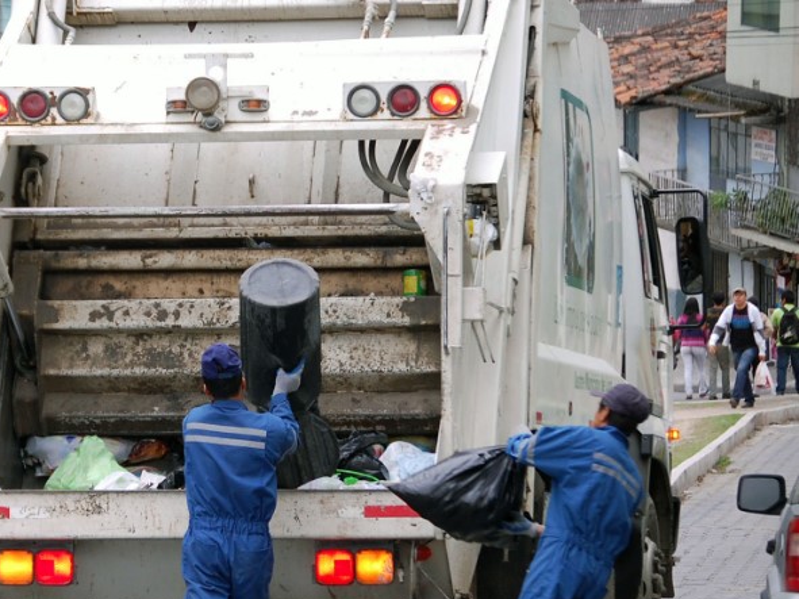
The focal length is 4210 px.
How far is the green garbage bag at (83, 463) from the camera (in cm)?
1543.5
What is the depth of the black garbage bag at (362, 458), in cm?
1514.8
